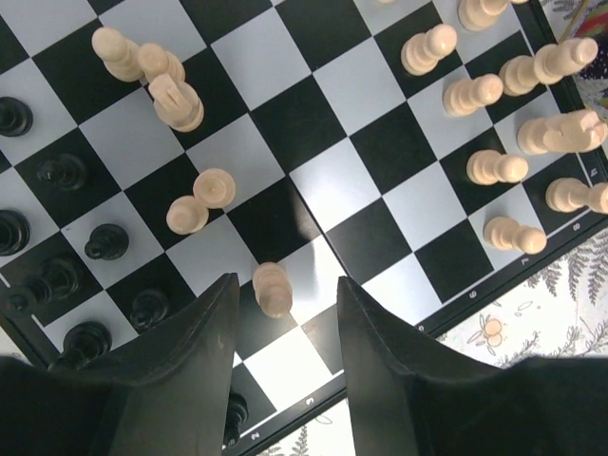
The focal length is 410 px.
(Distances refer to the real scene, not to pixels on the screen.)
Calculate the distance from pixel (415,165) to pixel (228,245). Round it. 9cm
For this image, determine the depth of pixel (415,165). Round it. 19cm
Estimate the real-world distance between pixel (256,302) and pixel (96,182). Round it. 9cm
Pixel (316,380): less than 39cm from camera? yep
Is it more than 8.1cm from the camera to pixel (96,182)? yep
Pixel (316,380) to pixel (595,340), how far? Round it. 17cm
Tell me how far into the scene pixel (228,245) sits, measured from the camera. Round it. 18cm
